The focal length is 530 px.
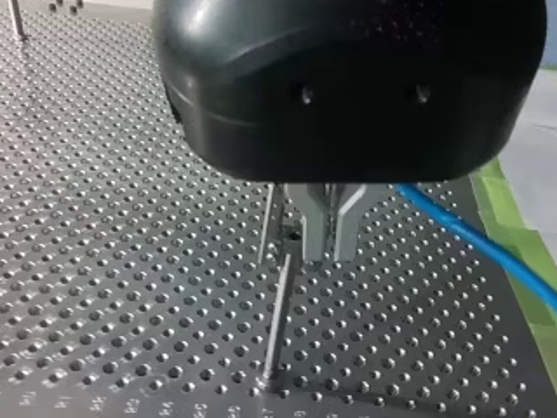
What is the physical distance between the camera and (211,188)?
0.493 m

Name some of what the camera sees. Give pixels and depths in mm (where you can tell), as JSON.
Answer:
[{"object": "blue cable", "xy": [533, 281]}, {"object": "thin upright post", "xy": [279, 314], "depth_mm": 294}]

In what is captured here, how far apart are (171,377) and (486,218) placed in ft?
1.075

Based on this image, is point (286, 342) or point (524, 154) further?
point (524, 154)

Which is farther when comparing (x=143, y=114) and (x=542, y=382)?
(x=143, y=114)

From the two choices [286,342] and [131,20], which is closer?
[286,342]

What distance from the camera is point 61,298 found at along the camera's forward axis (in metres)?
0.371

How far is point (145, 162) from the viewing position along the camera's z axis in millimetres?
510

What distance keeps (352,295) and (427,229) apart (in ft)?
0.379

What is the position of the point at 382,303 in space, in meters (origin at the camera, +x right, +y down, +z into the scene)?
(0.079, 0.072, 0.397)

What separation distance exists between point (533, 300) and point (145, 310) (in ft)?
0.988

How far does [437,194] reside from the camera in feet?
1.713

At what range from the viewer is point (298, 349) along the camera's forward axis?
1.169 feet

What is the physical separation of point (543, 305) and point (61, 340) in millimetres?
358

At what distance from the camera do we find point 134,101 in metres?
0.602

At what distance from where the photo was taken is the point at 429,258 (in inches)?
17.58

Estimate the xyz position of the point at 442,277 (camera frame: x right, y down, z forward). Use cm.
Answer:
(13.4, 5.6, 42.7)

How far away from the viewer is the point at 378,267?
1.406 ft
